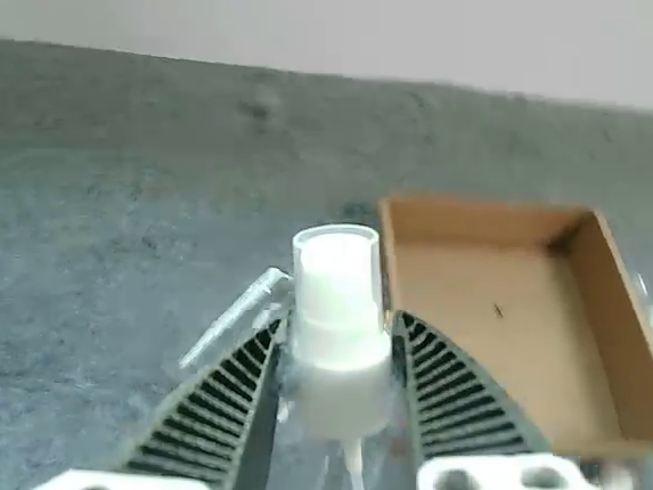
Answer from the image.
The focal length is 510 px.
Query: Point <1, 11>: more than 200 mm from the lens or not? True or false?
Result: True
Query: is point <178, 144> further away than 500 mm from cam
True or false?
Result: False
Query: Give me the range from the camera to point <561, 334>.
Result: Approximately 346 mm
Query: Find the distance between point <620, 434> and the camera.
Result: Approximately 310 mm
